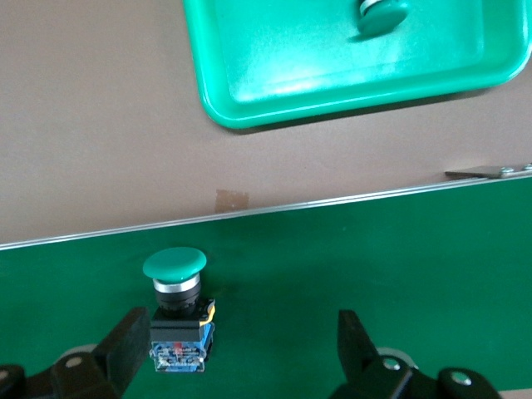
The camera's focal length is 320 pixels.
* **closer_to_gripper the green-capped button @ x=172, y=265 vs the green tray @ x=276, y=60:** the green-capped button
